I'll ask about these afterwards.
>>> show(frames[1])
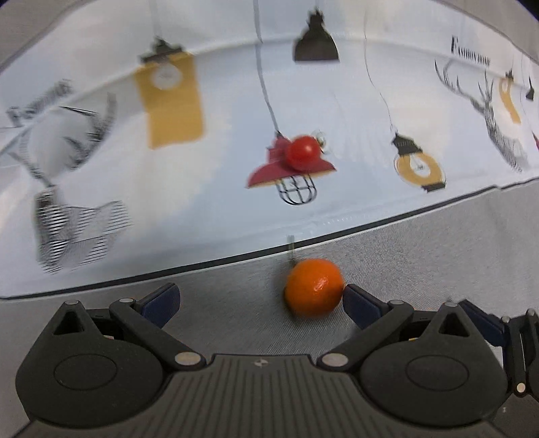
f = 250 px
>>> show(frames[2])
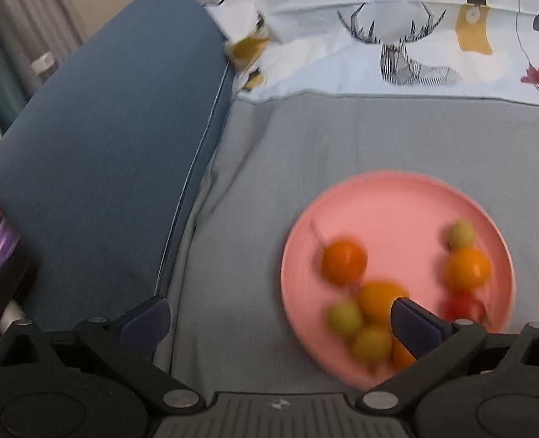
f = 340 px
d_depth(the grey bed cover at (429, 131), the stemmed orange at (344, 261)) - 10.3 cm
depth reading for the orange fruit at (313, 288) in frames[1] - 14.6 cm
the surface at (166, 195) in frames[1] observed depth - 21.0 cm
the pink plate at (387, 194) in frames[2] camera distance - 31.2 cm
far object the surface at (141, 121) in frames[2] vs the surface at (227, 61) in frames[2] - the surface at (227, 61) in frames[2]
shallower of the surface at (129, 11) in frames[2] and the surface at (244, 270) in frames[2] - the surface at (244, 270) in frames[2]
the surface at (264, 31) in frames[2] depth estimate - 47.5 cm
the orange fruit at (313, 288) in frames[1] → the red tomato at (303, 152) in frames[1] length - 11.6 cm
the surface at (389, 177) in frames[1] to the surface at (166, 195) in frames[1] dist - 20.8 cm
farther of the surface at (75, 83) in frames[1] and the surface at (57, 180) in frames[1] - the surface at (57, 180) in frames[1]
